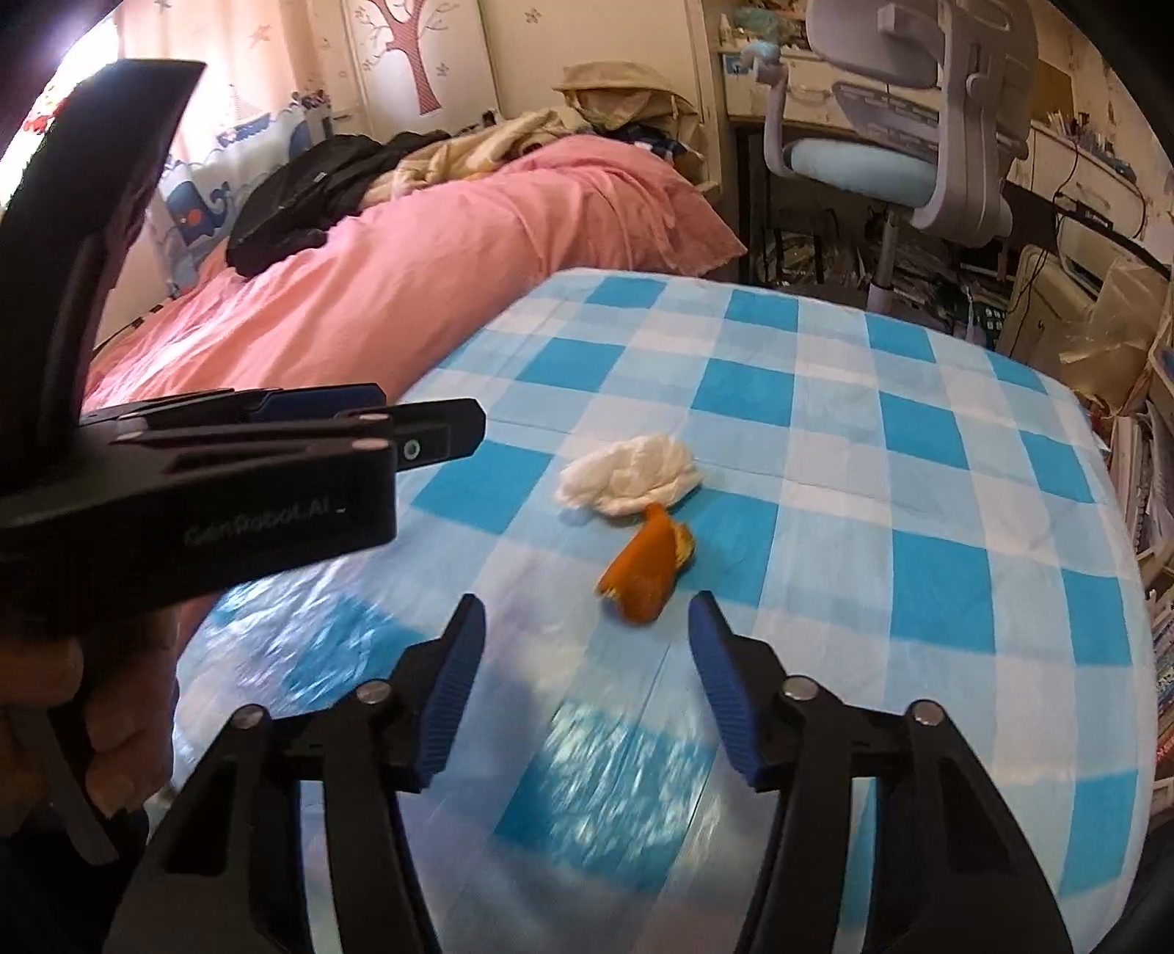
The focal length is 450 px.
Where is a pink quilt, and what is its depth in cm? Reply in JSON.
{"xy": [409, 276], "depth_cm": 33.9}
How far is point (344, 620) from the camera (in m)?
0.173
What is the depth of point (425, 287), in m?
0.334
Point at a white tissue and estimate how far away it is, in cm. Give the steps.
Location: (637, 472)
Opposite edges: (556, 492), (693, 463)
Size in pixels = sqrt((693 - 556)**2 + (492 - 463)**2) = 140 px
Physical size ~ 6.2 cm
Distance from the camera = focal length * physical size / size in pixels = 450 * 6.2 / 140 = 19.9 cm
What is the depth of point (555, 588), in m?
0.177
